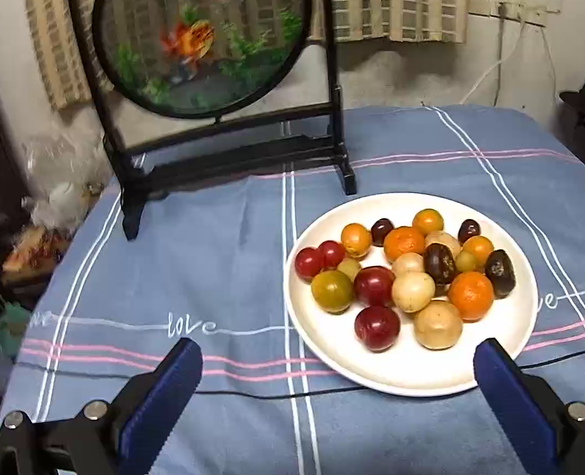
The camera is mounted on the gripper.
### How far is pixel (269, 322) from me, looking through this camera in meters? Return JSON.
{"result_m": 0.330}

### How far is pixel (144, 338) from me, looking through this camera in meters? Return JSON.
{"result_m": 0.334}

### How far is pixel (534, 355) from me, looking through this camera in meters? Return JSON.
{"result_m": 0.243}

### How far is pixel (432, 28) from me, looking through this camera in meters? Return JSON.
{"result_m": 0.797}

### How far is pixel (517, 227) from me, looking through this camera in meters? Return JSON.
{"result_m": 0.354}

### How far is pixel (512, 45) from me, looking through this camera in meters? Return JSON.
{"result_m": 0.868}

